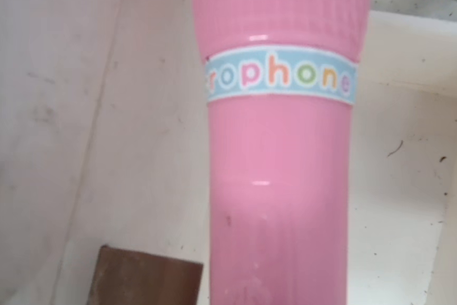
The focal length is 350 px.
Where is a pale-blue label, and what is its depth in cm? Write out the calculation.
Location: (302, 71)
Endpoints: (205, 72), (356, 76)
Size in the image = sqrt((356 - 205)^2 + (76 - 72)^2) = 151 px
Real size: about 3.2 cm
Distance from the camera = focal length * real size / size in the image = 350 * 3.2 / 151 = 7.4 cm
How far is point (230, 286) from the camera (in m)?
0.074
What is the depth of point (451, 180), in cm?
20.7
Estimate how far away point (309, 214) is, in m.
0.071
